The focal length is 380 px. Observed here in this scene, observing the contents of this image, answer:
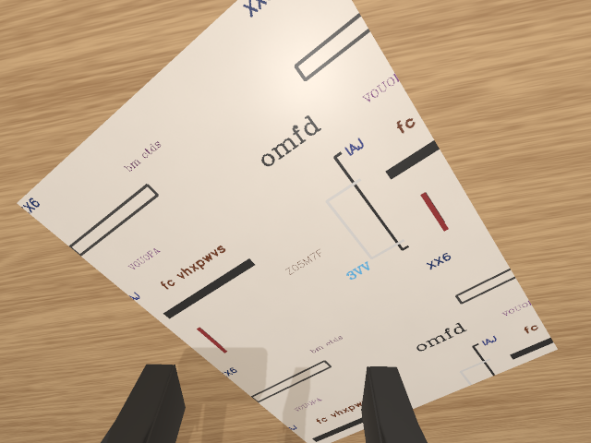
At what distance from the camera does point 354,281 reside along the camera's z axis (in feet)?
0.803

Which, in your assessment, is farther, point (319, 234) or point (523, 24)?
point (319, 234)

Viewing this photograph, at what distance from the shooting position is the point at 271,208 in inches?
8.67

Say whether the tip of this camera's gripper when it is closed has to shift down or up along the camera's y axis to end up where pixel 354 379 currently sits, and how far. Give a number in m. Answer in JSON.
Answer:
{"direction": "down", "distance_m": 0.062}

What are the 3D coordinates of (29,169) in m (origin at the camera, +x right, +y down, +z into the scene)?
(-0.147, -0.029, 0.212)

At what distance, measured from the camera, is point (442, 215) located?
0.220 m

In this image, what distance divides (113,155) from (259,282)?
0.372 feet

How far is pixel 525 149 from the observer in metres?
0.201

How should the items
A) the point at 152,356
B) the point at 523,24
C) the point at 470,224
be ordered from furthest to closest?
the point at 152,356
the point at 470,224
the point at 523,24

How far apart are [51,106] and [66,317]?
0.481 ft

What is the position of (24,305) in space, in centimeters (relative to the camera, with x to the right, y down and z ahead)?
(-18.4, 5.7, 26.0)

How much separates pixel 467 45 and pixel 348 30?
0.183 feet

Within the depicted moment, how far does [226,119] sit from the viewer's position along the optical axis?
19.6 centimetres

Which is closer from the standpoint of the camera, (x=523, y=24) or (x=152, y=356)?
(x=523, y=24)

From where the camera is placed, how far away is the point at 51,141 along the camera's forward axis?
20.4 cm

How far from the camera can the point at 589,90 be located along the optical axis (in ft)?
0.611

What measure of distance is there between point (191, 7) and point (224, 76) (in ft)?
0.103

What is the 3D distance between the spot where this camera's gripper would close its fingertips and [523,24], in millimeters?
188

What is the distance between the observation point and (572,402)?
0.298 m

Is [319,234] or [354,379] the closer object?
[319,234]

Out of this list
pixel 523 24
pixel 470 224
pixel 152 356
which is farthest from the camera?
pixel 152 356

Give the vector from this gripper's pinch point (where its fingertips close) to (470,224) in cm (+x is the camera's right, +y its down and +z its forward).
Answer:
(11.0, -5.6, 9.0)

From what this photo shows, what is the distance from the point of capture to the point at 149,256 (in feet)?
0.781

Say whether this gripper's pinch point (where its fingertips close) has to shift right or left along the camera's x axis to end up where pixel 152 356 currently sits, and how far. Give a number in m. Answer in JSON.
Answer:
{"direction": "left", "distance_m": 0.097}

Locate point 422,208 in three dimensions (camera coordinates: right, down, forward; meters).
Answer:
(0.072, -0.008, 0.218)

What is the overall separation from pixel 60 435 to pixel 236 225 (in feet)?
0.885

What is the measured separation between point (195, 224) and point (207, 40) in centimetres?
10.1
